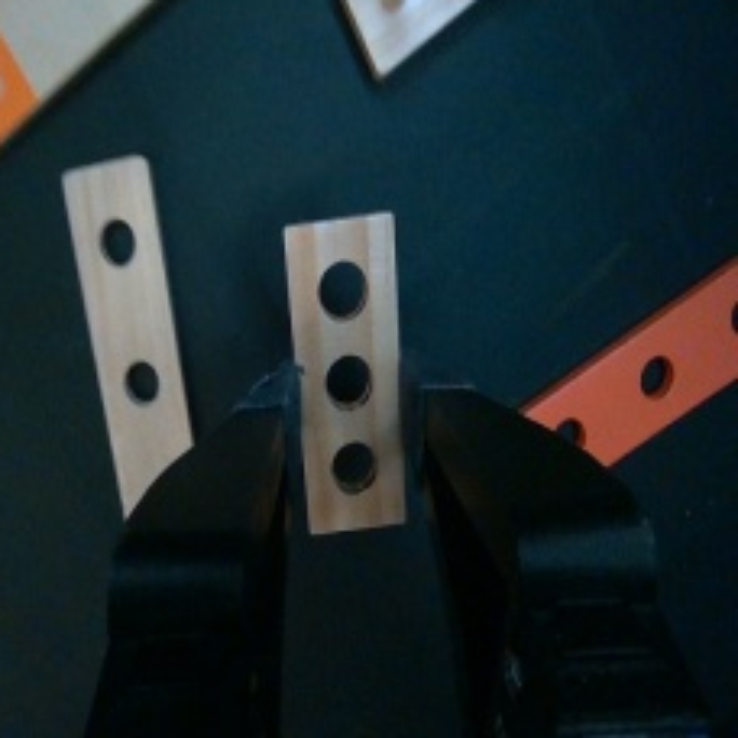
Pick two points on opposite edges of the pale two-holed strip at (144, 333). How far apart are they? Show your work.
Physical size ≈ 2.8 cm
Edge pixels: (93, 342), (173, 328)
Apparent size = √((173 − 93)² + (342 − 328)²) = 81 px
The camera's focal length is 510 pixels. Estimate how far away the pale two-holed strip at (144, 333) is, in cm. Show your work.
Distance = focal length × physical size ÷ apparent size = 510 × 2.8 ÷ 81 = 17.6 cm
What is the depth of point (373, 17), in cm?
16.1
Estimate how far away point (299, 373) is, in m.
0.134
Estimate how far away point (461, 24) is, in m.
0.170
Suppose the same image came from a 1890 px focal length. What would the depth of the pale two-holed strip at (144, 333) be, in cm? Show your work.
Distance = focal length × physical size ÷ apparent size = 1890 × 2.8 ÷ 81 = 65.3 cm
